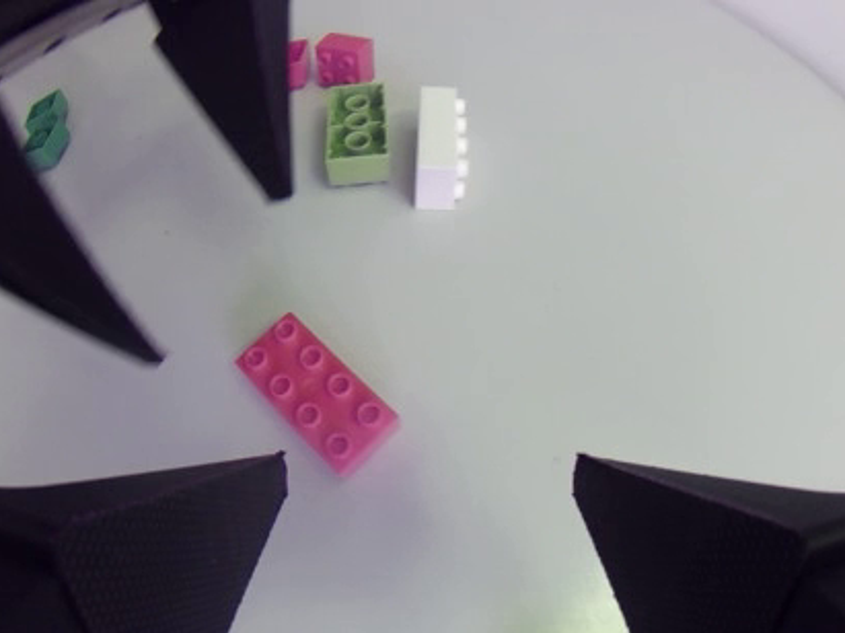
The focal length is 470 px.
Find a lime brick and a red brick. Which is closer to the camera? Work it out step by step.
Lime brick: pixel (354, 128), depth ≈ 21.9 cm
Red brick: pixel (315, 391), depth ≈ 16.9 cm
Compare the depths: 16.9 < 21.9
Closer to the camera: red brick
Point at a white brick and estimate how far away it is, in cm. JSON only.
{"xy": [438, 149], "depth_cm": 20.3}
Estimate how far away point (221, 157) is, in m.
0.237
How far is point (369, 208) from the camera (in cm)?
22.5
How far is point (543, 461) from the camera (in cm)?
18.3
